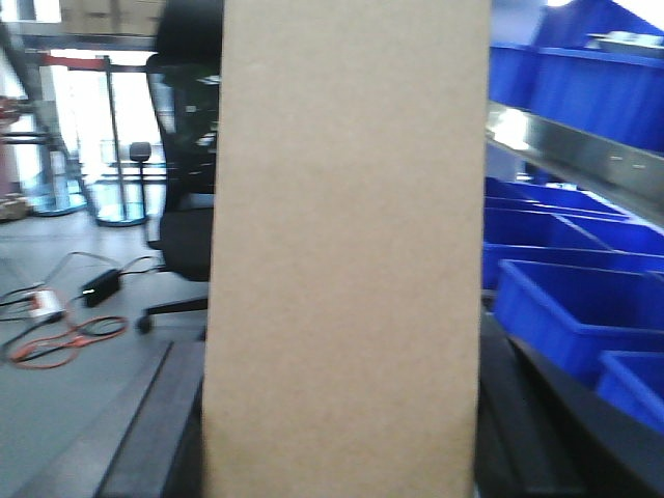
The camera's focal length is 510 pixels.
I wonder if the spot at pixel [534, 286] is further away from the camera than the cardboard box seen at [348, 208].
Yes.
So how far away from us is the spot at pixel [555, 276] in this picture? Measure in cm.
140.1 cm.
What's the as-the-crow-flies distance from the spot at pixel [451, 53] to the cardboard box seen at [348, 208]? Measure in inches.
1.3 in.
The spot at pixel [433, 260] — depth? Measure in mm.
88 mm.
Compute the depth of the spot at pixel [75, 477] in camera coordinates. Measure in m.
0.069 m.
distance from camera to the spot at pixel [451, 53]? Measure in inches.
3.5 in.
